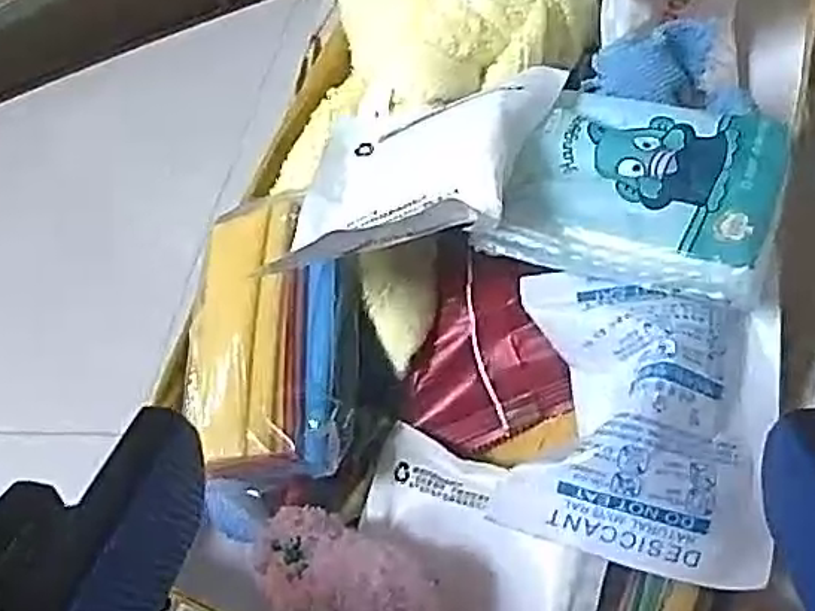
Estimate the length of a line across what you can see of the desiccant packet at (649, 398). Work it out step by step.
Physical size ≈ 6.4 cm
Endpoints: (625, 564), (665, 292)
Size in pixels = √((665 − 625)² + (564 − 292)²) = 275 px
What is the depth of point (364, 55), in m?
0.326
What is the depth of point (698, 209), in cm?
21.7
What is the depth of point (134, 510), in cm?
9.5
